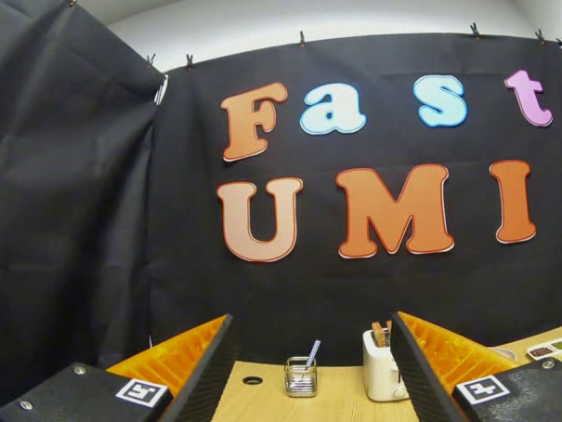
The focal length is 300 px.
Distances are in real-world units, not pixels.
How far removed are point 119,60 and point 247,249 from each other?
1021 millimetres

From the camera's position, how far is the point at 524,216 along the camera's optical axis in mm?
722

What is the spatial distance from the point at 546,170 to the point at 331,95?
2.721 feet

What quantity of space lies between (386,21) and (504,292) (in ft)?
5.969

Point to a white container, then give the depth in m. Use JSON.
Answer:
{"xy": [379, 378], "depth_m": 0.493}

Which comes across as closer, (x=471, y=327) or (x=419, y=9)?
(x=471, y=327)

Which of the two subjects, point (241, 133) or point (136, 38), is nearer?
point (241, 133)

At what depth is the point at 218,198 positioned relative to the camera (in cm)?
100.7

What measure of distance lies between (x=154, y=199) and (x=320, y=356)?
2.736ft

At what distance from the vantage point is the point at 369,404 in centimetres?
47.4

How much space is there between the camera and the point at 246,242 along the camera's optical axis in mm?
939

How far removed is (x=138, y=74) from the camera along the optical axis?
111.7cm

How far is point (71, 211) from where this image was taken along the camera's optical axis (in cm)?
77.1

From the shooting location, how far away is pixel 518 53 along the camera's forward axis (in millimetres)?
836

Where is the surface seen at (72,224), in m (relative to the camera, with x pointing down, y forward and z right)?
(0.060, 0.770, -0.637)

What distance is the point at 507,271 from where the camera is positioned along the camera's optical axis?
70.4 centimetres

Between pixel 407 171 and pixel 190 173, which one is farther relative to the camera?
pixel 190 173

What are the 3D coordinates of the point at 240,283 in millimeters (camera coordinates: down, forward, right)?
(256, 919, -130)
